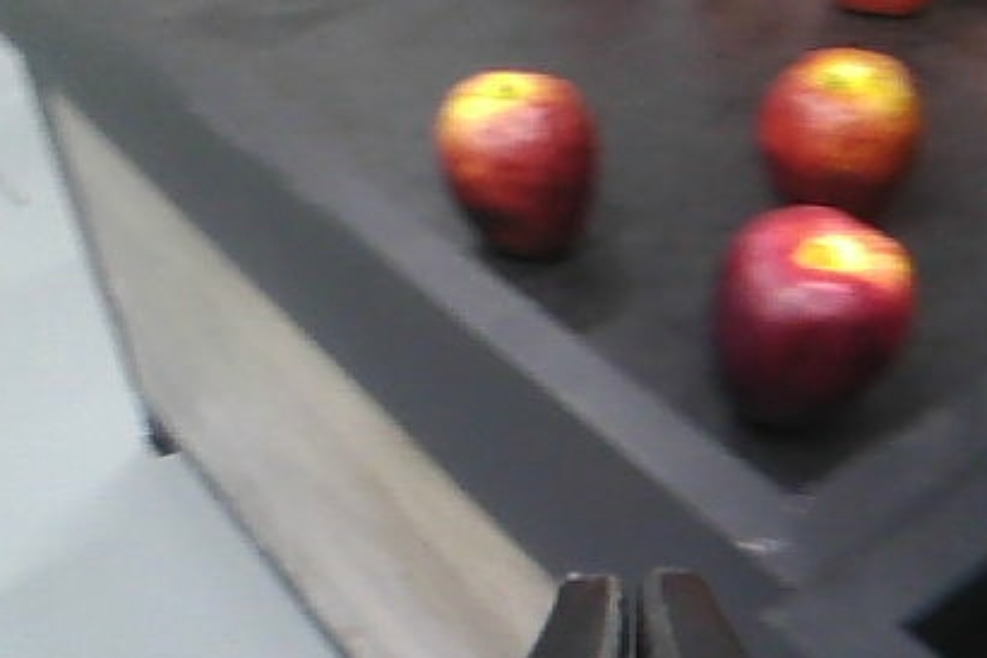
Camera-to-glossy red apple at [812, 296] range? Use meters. 0.41 metres.
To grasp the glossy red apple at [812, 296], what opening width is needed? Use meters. 0.07 metres.
